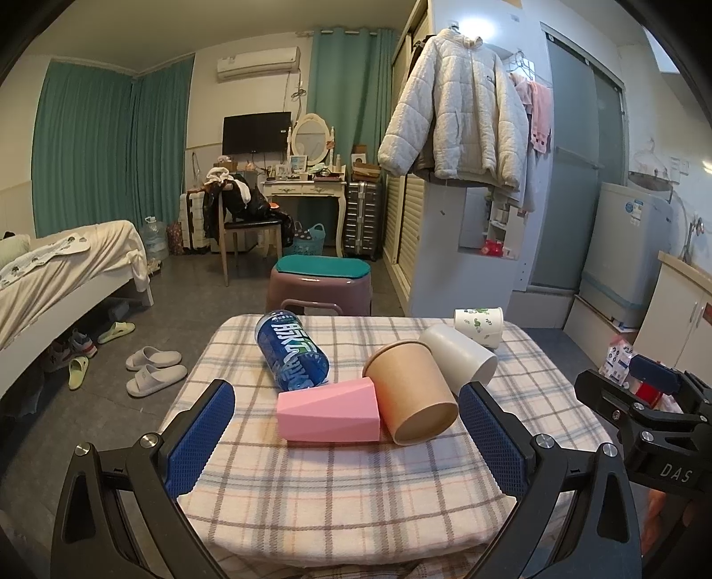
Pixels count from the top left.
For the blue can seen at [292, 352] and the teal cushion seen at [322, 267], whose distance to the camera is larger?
teal cushion
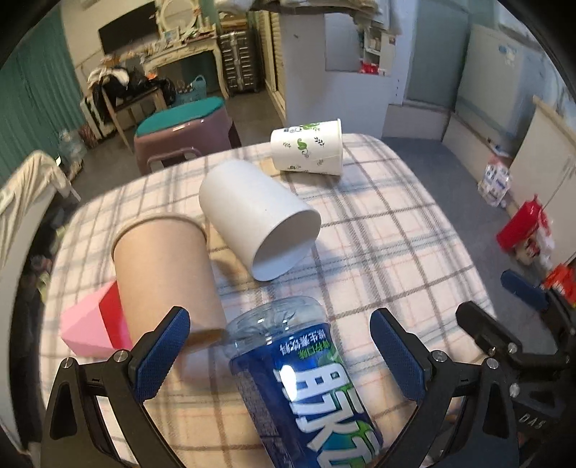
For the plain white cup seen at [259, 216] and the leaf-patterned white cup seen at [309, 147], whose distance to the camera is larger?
leaf-patterned white cup
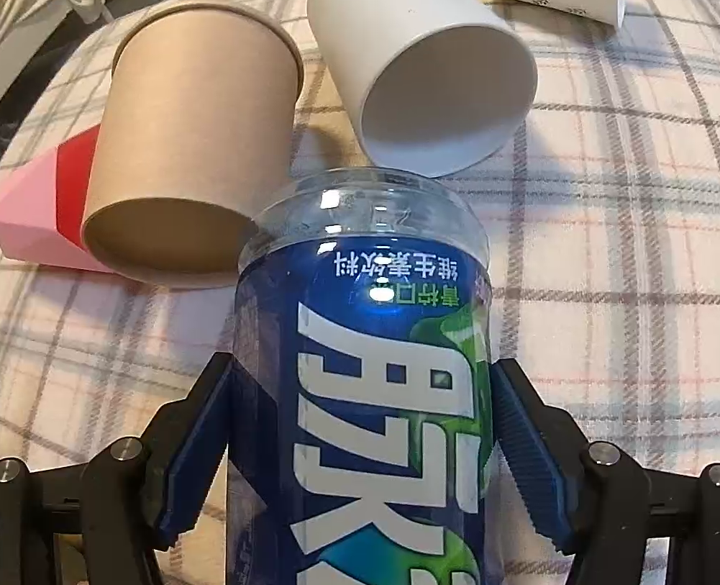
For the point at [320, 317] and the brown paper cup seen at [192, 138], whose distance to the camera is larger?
brown paper cup seen at [192, 138]
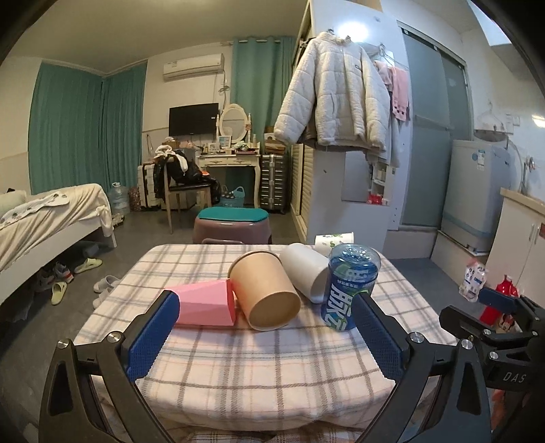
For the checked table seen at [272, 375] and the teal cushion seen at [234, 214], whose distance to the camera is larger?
teal cushion
